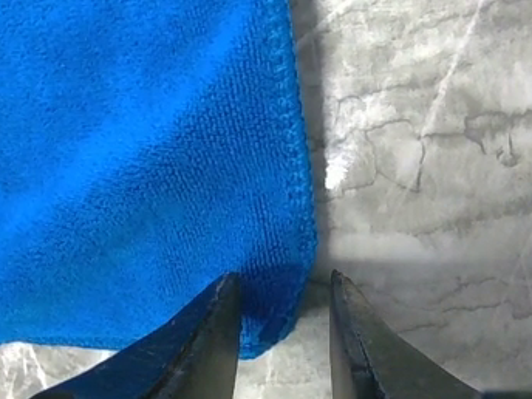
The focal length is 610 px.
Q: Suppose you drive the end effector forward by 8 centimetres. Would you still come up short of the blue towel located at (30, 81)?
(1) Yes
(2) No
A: (2) No
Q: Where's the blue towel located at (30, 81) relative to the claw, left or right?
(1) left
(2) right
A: (1) left
